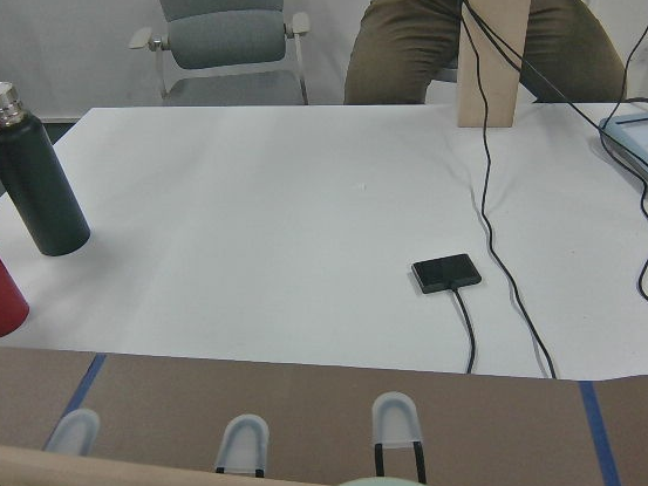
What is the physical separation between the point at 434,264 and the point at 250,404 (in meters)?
0.321

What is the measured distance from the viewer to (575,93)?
1.045 metres

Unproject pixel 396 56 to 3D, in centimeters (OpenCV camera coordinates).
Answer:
(14.6, -37.4, 108.7)

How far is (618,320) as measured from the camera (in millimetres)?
591

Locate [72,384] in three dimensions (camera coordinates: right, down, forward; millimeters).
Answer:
(-209, 118, 458)

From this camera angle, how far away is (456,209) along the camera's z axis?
0.768 meters

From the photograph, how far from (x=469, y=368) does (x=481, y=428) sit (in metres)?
0.167

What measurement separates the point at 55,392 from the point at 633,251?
659 millimetres

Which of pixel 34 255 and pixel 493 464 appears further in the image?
pixel 34 255

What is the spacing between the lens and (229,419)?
0.418 meters

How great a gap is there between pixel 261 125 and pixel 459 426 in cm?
73.6

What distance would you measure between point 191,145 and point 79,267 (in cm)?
32.7

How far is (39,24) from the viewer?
7.513 feet

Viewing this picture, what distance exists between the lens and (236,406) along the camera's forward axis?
427 mm

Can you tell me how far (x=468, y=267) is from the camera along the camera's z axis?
65.7cm

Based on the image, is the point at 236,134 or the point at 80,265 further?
the point at 236,134

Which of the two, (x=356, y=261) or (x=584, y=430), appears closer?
(x=584, y=430)

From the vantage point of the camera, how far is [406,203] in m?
0.789

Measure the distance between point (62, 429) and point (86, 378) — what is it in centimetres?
24.2

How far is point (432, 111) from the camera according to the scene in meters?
1.000

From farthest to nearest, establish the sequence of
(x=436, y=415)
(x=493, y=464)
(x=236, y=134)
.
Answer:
(x=236, y=134) > (x=436, y=415) > (x=493, y=464)

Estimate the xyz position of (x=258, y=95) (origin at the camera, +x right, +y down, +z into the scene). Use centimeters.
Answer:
(-22.2, -50.1, 185.1)

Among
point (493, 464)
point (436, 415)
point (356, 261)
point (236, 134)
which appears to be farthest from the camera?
point (236, 134)
